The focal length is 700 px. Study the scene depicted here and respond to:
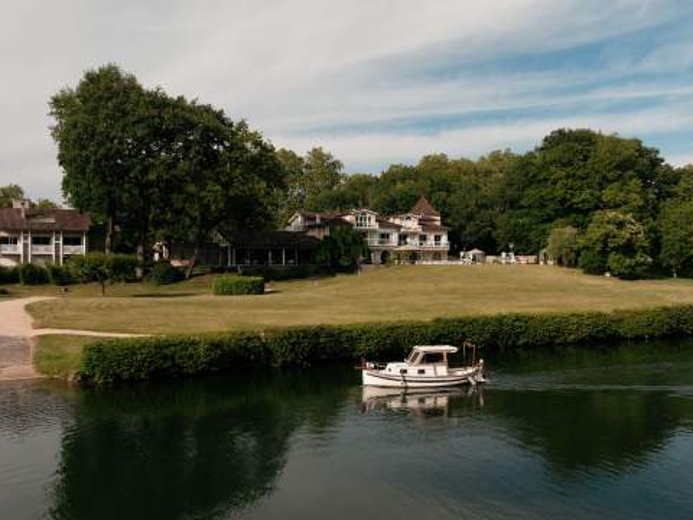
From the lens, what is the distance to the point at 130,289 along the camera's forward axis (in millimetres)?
78923

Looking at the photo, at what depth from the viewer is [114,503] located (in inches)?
954

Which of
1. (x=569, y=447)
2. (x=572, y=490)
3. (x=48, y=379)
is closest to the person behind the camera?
(x=572, y=490)

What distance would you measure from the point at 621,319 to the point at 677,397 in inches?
872

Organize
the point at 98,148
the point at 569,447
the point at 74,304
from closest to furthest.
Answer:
the point at 569,447
the point at 74,304
the point at 98,148

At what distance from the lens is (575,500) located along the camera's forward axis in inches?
940

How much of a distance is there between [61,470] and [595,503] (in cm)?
1974

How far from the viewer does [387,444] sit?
99.4 ft

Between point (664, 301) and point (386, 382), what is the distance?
45.9 metres

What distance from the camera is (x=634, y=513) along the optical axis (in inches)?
894

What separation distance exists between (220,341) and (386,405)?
493 inches

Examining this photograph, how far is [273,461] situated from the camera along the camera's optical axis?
91.7 feet

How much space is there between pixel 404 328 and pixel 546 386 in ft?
40.9

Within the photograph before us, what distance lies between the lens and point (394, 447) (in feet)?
98.1

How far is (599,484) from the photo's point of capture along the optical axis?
2538 cm

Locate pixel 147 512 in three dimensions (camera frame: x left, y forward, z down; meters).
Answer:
(6.58, 23.33, 8.36)

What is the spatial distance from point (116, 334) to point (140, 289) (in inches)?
1247

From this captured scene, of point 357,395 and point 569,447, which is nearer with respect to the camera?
point 569,447

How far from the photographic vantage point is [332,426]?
3311cm

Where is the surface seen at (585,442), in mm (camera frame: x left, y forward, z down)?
(-10358, 30195, 7920)

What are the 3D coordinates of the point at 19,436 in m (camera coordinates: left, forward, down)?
(14.31, 30.87, 7.75)

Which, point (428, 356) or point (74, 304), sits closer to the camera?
point (428, 356)

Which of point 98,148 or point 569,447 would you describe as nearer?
point 569,447
